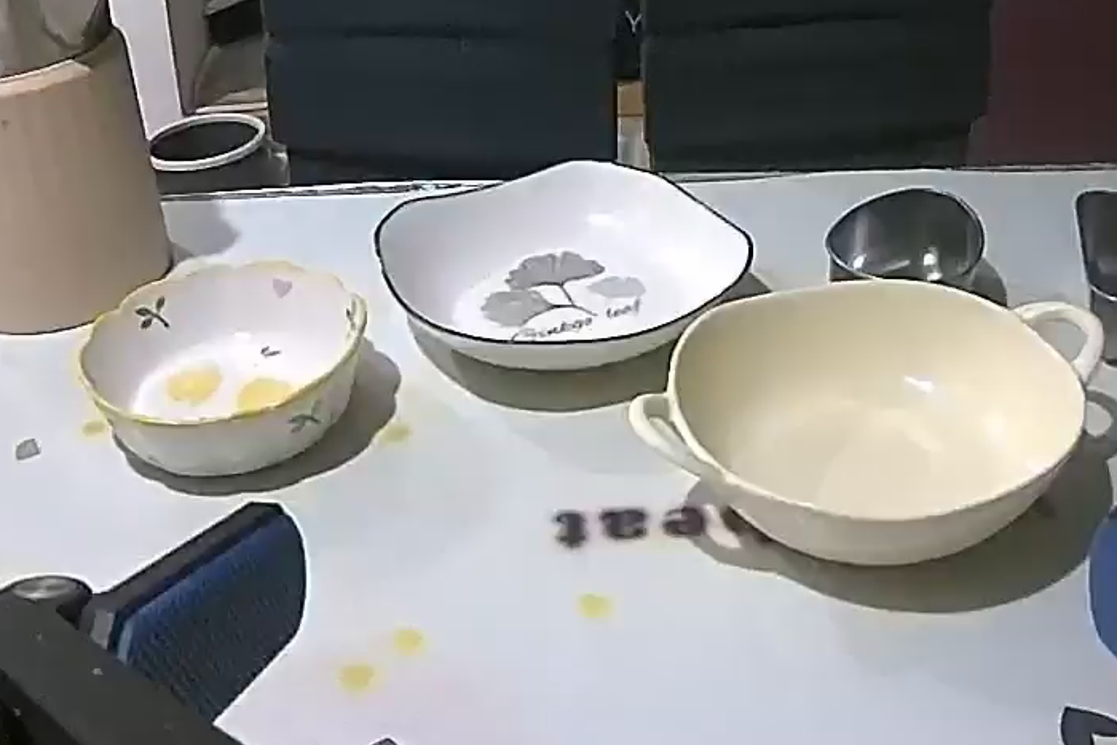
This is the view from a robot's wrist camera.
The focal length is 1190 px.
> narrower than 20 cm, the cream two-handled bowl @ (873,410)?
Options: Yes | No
Yes
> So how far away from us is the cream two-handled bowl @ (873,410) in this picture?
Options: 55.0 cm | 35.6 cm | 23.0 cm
55.0 cm
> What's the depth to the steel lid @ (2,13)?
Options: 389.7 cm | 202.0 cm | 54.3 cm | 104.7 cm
54.3 cm
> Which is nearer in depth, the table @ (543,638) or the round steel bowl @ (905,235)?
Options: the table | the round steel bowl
the table
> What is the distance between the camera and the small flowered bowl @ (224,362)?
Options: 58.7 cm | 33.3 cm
58.7 cm
